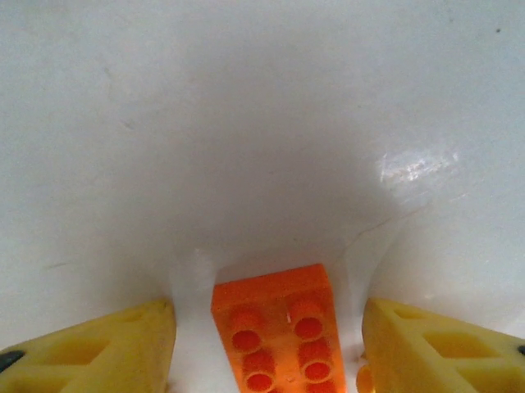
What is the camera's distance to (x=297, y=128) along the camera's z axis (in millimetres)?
74

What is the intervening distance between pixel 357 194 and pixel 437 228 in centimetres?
2.6

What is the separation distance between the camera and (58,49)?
0.214 ft

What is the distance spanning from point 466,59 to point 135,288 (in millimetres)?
99

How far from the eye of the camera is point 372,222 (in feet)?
0.278

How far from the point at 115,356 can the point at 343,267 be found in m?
0.059

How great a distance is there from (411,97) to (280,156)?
3.2cm

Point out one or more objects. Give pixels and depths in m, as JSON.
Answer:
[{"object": "orange brick", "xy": [275, 320], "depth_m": 0.082}]

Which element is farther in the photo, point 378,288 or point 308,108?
point 378,288

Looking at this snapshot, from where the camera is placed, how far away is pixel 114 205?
3.11 inches

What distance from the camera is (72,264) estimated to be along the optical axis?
0.085 meters

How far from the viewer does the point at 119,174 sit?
76 millimetres

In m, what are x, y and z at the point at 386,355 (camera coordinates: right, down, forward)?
(0.030, 0.039, 0.077)

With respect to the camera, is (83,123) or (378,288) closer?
(83,123)

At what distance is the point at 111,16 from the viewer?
63mm

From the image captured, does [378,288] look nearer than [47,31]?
No

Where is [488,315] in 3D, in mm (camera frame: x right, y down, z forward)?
(71, 38, 100)

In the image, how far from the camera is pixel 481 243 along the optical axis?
89 millimetres
